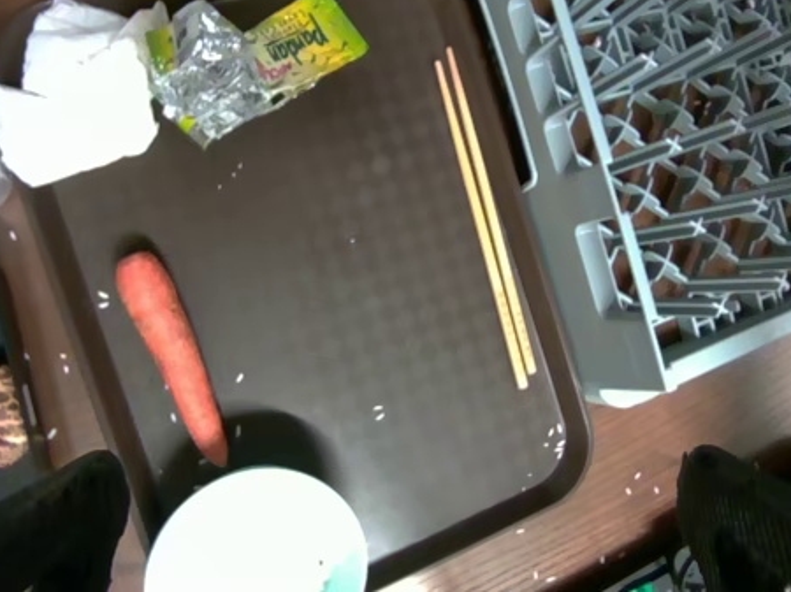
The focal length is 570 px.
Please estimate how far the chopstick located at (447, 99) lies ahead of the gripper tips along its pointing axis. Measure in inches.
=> 13.5 in or so.
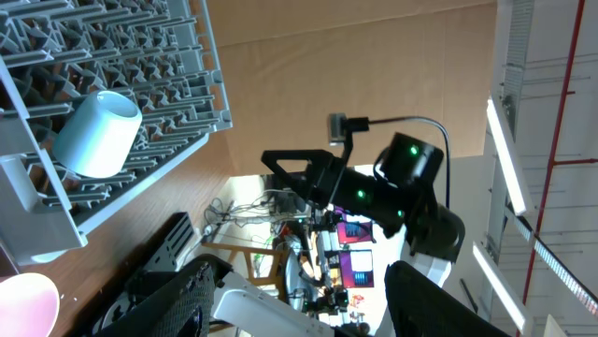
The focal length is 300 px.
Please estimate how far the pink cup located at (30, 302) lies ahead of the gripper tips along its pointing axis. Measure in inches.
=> 4.8 in or so.
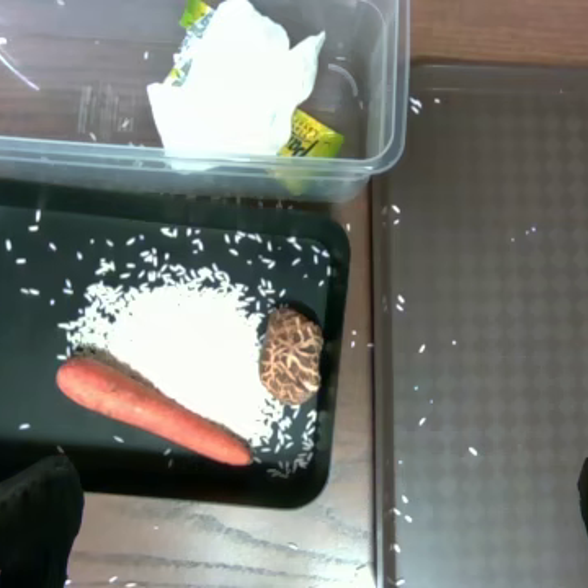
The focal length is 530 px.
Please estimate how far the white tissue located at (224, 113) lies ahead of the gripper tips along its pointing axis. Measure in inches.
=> 11.3 in or so.
